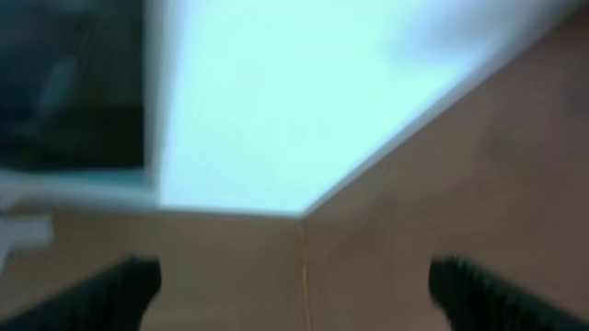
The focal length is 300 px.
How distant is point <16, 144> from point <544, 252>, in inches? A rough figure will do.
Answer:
31 inches.
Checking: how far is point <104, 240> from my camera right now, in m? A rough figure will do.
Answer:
0.60 metres.
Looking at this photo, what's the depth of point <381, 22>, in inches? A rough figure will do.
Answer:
12 inches.
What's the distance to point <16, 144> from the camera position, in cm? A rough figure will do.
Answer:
52 centimetres.
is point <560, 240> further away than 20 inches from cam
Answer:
No.
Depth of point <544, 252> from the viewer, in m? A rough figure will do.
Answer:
0.29 metres.
